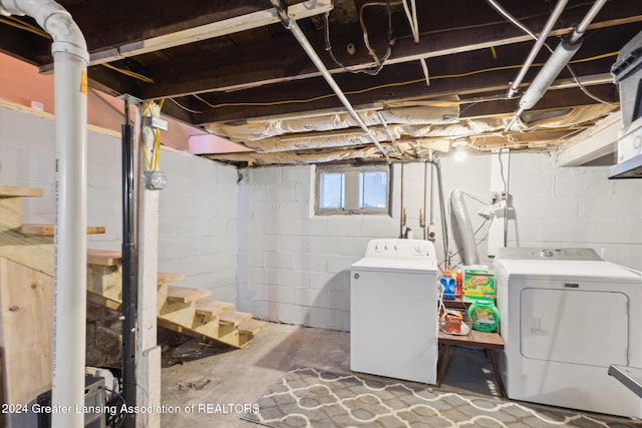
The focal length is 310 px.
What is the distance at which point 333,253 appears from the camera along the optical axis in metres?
3.54

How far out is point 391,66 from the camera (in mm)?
1705

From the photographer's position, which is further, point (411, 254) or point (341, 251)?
point (341, 251)

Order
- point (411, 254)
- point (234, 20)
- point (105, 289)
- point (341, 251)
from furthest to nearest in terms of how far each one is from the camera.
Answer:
point (341, 251) > point (411, 254) > point (105, 289) > point (234, 20)

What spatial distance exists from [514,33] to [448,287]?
214 cm

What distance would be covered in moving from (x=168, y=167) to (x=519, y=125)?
9.42ft

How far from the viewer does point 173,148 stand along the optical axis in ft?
9.85

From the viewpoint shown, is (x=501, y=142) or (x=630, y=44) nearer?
(x=630, y=44)

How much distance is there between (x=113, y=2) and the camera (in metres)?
1.29

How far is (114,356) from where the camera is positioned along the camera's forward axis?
2.51 meters

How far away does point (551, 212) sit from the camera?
9.45 ft

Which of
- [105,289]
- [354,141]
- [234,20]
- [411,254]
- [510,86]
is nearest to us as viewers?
[234,20]

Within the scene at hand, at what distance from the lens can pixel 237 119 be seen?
6.77 feet

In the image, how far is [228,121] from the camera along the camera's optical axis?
2098 mm

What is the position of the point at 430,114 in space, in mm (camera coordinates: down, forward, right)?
(-583, 1847, 644)

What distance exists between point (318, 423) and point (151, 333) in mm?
1140

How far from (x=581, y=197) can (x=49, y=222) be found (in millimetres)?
4132

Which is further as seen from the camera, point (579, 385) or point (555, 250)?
point (555, 250)

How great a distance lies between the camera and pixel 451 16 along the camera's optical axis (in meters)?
1.22

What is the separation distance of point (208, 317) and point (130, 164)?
140 centimetres

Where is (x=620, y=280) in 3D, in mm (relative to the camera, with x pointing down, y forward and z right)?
(419, 1991, 1894)

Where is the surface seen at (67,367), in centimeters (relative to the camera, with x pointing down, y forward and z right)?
(46, 94, -76)

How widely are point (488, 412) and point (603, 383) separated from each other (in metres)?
0.75
